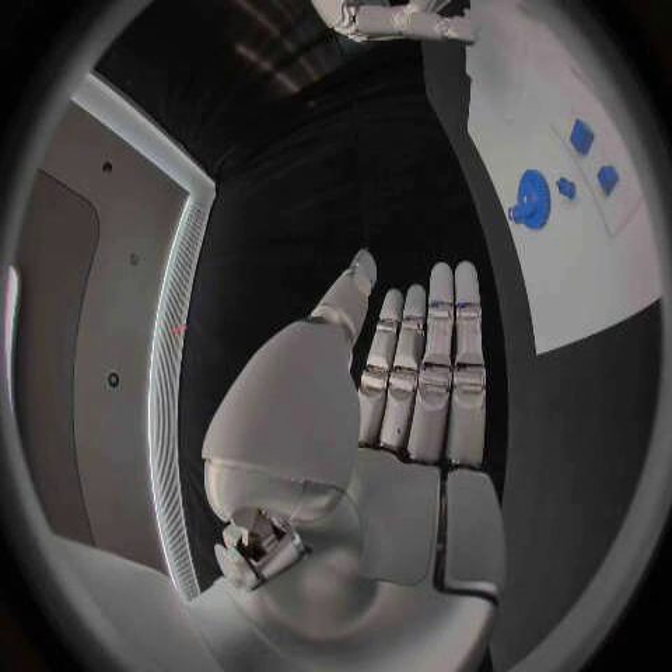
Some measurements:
Of the spot at pixel (354,171) and the spot at pixel (227,213), nearest the camera position is the spot at pixel (354,171).
Of the spot at pixel (202,513) and the spot at pixel (504,290), nearest the camera position is the spot at pixel (504,290).
Relative to the camera, the spot at pixel (240,170) sits at a depth of 1.28 metres.
Measured from the camera, the spot at pixel (209,233) is 1.33 metres away.
A straight line from the spot at pixel (240,170) to the spot at pixel (227,213) would be 0.37 metres long.
Relative to the camera, the spot at pixel (220,210) sits at a depth of 1.30 metres.
